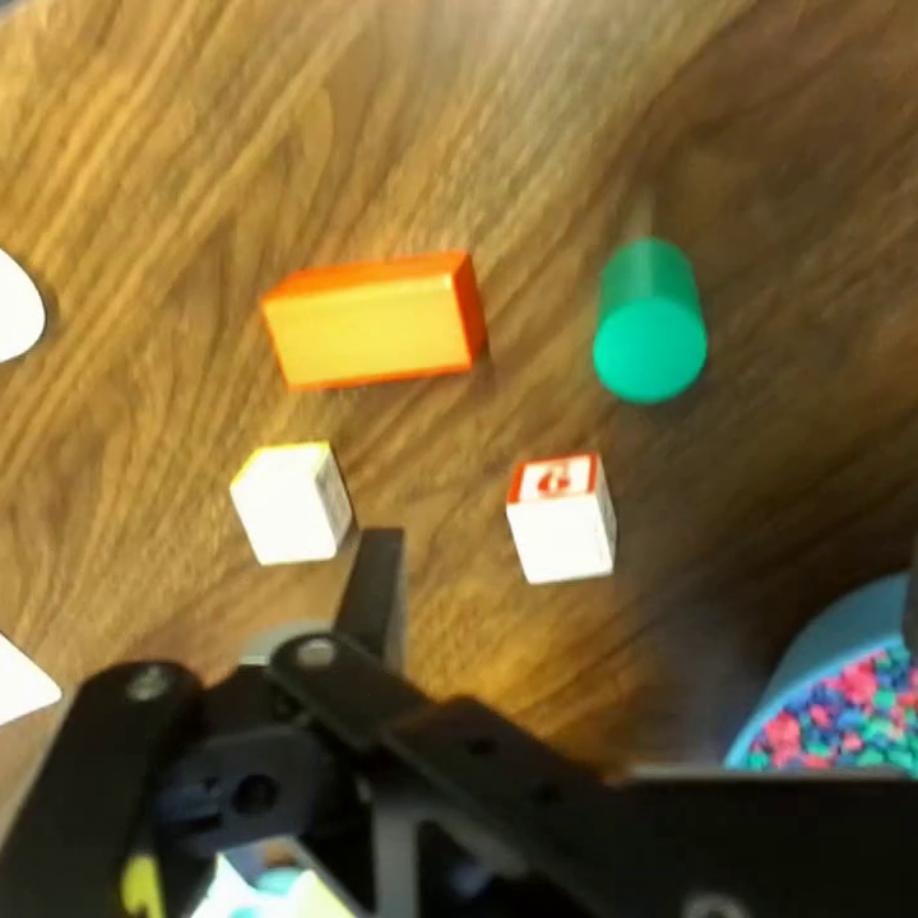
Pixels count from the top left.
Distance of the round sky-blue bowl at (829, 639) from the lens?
11.8 inches

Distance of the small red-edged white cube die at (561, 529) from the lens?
11.9 inches

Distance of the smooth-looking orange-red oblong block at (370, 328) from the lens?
11.0 inches

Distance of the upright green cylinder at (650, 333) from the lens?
9.2 inches

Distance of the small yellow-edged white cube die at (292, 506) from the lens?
12.4 inches

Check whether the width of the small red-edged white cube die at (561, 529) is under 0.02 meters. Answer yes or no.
no

